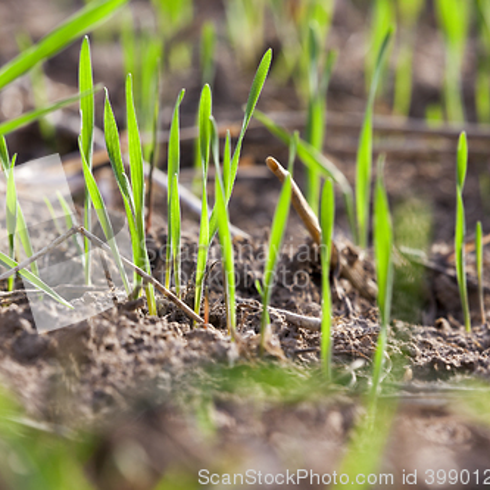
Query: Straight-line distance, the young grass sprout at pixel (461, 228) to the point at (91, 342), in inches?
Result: 6.2
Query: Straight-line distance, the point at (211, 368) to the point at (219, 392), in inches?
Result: 0.5
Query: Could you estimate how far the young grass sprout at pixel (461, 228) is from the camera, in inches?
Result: 12.3
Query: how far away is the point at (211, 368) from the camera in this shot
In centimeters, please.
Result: 25.1
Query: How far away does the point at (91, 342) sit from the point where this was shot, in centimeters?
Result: 25.5
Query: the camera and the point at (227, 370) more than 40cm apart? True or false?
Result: false
